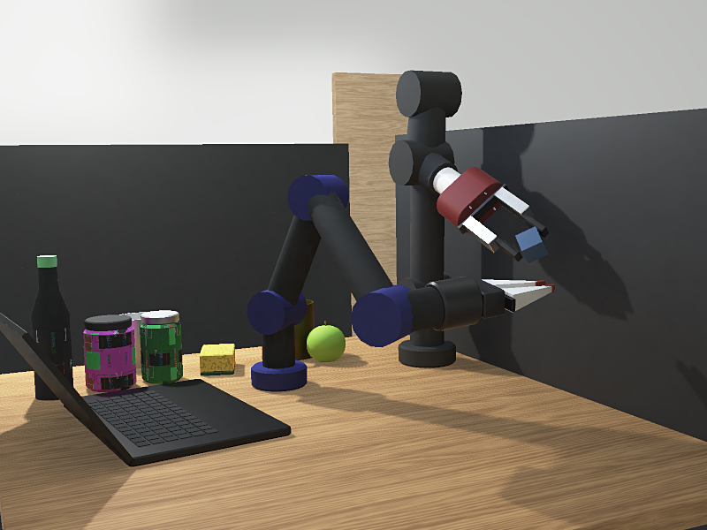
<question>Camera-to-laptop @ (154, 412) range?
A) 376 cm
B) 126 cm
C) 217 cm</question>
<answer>B) 126 cm</answer>
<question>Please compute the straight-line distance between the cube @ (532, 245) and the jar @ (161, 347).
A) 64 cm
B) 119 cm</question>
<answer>A) 64 cm</answer>
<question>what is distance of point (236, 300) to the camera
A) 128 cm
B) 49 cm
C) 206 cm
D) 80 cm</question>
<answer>C) 206 cm</answer>
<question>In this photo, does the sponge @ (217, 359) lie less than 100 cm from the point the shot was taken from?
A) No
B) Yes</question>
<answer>A) No</answer>
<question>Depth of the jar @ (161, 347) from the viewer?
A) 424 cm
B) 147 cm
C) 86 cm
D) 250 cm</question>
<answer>B) 147 cm</answer>
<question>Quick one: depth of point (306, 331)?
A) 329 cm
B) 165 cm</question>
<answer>B) 165 cm</answer>
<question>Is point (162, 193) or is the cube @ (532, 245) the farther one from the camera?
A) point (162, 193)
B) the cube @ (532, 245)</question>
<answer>A) point (162, 193)</answer>
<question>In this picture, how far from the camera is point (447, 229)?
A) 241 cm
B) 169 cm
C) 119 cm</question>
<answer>B) 169 cm</answer>
